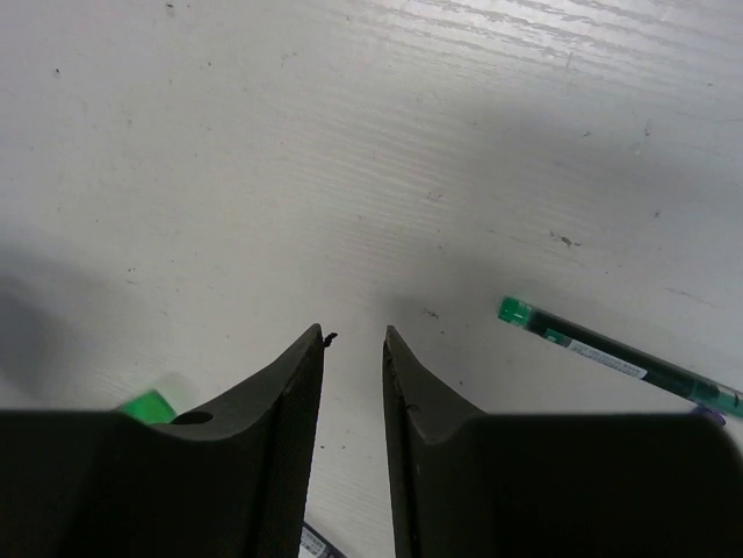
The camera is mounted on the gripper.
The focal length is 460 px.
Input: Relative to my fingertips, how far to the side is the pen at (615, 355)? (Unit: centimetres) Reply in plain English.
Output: To line the gripper up with the pen at (615, 355), it needs to move 10.1 centimetres right.
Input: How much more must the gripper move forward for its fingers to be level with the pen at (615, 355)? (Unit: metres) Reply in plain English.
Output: Along the tool axis, the pen at (615, 355) sits beyond the tool tip by 0.009 metres.
